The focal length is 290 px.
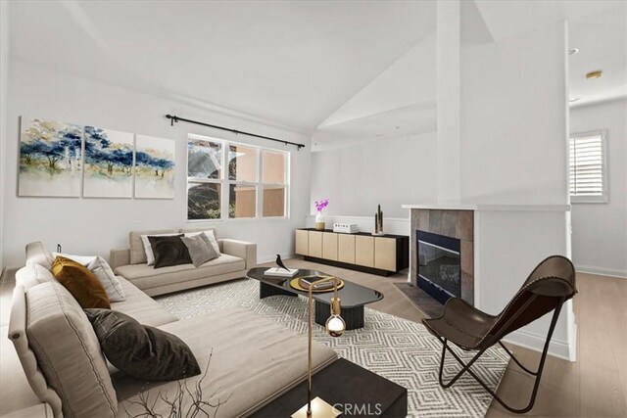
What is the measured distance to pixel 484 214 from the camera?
2504 millimetres

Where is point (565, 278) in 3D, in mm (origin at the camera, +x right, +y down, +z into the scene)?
(1329, 366, 1528)

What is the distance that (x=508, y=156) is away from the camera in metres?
2.71

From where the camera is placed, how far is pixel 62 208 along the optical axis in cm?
336

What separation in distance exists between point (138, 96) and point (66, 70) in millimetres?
754

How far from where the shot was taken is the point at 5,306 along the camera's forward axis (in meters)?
1.78

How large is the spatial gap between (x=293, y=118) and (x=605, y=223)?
5479 millimetres

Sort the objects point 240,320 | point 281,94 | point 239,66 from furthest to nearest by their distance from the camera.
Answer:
point 281,94
point 239,66
point 240,320

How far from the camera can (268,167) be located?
5.69 meters

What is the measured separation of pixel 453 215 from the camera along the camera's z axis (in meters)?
2.89

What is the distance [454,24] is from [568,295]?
2899 mm

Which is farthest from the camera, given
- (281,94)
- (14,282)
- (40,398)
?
(281,94)

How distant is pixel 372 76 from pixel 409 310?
366 cm

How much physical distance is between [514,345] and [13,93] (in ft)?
17.6

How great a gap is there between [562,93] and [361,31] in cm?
246

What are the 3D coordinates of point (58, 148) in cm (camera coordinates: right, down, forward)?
(-290, -69, 330)

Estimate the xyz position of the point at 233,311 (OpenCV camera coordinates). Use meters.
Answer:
(-0.54, 0.70, 1.98)

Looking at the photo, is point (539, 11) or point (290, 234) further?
point (290, 234)

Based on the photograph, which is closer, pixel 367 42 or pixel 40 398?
pixel 40 398

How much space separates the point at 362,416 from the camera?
1016 mm

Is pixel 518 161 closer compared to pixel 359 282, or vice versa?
pixel 518 161

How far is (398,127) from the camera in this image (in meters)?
5.34

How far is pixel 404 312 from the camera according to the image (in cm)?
304
